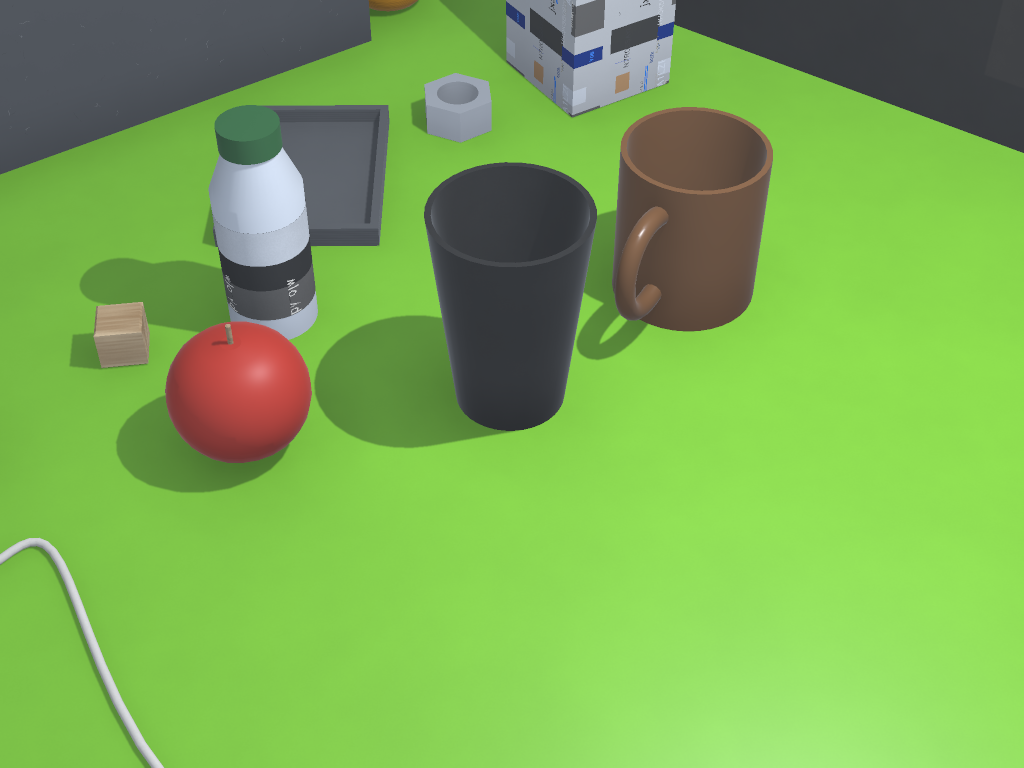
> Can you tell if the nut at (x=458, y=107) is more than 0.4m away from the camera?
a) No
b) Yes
b)
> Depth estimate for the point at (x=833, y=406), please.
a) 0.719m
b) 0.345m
a)
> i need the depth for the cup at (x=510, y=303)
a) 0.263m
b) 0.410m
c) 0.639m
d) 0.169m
c)
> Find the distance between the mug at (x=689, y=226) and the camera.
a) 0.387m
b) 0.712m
b)
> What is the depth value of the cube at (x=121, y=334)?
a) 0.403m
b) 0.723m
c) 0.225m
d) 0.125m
b)
